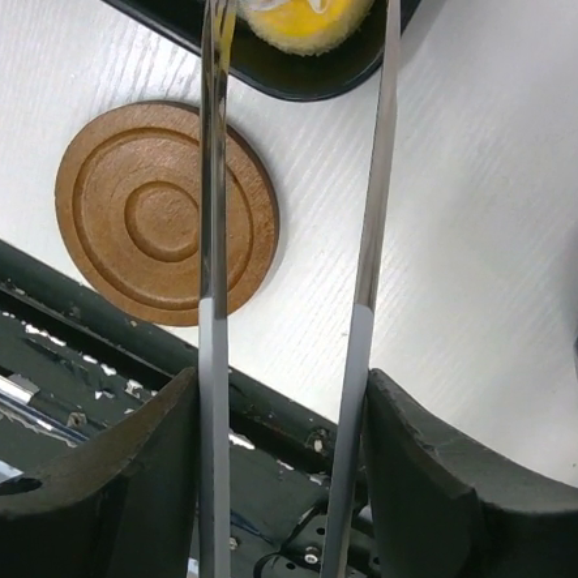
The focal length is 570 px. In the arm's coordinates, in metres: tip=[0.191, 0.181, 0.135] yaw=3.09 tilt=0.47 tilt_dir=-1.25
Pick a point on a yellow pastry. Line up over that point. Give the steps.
Yellow pastry: at (316, 31)
Going straight down, the gripper lands at: (335, 232)
Offset right in the image ≈ -0.007 m
Offset up in the image ≈ 0.084 m
Image right, in the arm's axes = (cos(yaw), sin(yaw)) = (cos(3.09), sin(3.09)) = (-0.999, 0.052)
Image up, in the arm's axes = (-sin(yaw), cos(yaw)) = (-0.052, -0.999)
Move = offset right · image right + offset up · image up = -0.007 · (-0.999, 0.052) + 0.084 · (-0.052, -0.999) = (0.003, -0.084) m
Target = tip + move = (0.191, 0.181) + (0.003, -0.084) = (0.194, 0.097) m
Length of the move = √(0.003² + (-0.084)²) = 0.084 m
Already lined up (within 0.02 m)? 0.084 ≥ 0.02, so no
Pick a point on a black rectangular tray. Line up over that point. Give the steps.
Black rectangular tray: at (300, 78)
Going straight down, the gripper lands at: (335, 232)
Offset right in the image ≈ -0.013 m
Offset up in the image ≈ 0.067 m
Image right, in the arm's axes = (cos(yaw), sin(yaw)) = (cos(3.09), sin(3.09)) = (-0.999, 0.052)
Image up, in the arm's axes = (-sin(yaw), cos(yaw)) = (-0.052, -0.999)
Move = offset right · image right + offset up · image up = -0.013 · (-0.999, 0.052) + 0.067 · (-0.052, -0.999) = (0.010, -0.068) m
Target = tip + move = (0.191, 0.181) + (0.010, -0.068) = (0.201, 0.113) m
Length of the move = √(0.010² + (-0.068)²) = 0.069 m
Already lined up (within 0.02 m)? 0.069 ≥ 0.02, so no
